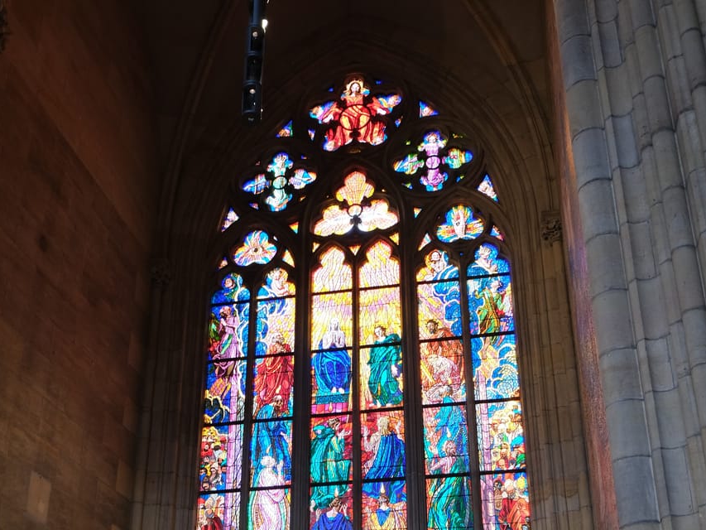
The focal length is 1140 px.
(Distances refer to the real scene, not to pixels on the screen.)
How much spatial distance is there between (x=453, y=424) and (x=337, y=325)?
1.87m

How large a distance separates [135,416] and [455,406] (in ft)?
11.5

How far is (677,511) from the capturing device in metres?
6.35

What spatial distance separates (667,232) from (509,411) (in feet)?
18.5

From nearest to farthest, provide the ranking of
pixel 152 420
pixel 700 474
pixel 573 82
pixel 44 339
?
pixel 700 474, pixel 573 82, pixel 44 339, pixel 152 420

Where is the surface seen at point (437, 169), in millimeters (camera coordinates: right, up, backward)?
(1044, 1183, -14140)

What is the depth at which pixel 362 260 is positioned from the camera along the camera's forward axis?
13.7 m

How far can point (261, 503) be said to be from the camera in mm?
12384

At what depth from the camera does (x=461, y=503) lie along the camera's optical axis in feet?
39.1

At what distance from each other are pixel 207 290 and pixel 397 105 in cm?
342

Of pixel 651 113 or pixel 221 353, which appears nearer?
pixel 651 113

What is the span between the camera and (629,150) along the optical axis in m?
7.55

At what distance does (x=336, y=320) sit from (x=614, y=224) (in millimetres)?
6288

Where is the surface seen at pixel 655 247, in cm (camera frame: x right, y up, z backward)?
(187, 11, -709)

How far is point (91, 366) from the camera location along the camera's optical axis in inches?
458

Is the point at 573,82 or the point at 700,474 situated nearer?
the point at 700,474

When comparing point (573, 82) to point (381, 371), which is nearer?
point (573, 82)

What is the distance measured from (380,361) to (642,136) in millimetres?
6053

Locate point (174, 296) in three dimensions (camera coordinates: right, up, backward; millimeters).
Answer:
(-2110, -366, -13494)

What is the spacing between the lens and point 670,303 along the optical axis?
6818 millimetres

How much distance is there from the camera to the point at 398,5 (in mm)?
14546

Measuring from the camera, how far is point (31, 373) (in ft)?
34.0

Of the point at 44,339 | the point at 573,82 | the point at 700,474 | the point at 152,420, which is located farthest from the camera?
the point at 152,420
